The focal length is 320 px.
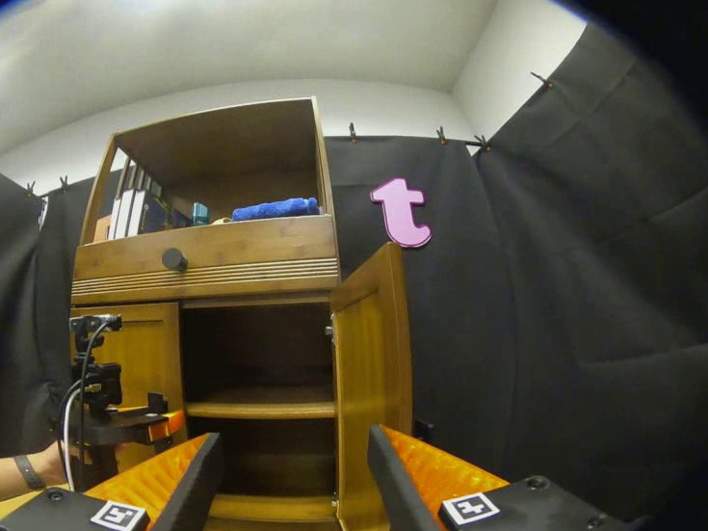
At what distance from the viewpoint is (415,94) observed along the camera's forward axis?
7.245 feet

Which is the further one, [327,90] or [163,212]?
[327,90]

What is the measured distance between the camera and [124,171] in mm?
785

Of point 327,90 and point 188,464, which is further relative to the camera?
point 327,90

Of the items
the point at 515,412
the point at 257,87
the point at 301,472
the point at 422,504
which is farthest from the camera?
the point at 257,87

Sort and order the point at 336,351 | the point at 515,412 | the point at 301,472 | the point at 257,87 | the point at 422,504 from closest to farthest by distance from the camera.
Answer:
the point at 422,504 < the point at 336,351 < the point at 301,472 < the point at 515,412 < the point at 257,87

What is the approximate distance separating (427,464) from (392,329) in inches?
5.49

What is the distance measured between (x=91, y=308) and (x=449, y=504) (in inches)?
27.75

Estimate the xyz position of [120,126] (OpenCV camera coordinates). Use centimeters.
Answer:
(-163.7, -129.3, 162.4)

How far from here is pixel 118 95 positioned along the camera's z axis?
1597 millimetres

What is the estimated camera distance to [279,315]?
2.834 ft

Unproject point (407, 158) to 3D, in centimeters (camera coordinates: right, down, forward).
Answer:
(23.2, -48.5, 116.9)

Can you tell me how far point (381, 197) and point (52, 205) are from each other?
158.1cm

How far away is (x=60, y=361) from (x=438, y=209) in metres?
1.661

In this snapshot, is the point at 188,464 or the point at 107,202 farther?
the point at 107,202

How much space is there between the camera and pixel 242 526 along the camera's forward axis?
0.413 metres

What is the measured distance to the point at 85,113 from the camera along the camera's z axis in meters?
1.559

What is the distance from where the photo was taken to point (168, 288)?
494mm

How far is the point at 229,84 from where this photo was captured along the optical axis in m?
1.994

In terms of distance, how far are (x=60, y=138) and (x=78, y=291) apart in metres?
2.417

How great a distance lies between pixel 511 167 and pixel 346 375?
1.138 meters

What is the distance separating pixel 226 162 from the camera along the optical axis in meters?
0.954

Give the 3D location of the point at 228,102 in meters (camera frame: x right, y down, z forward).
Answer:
(-0.833, -1.423, 1.884)
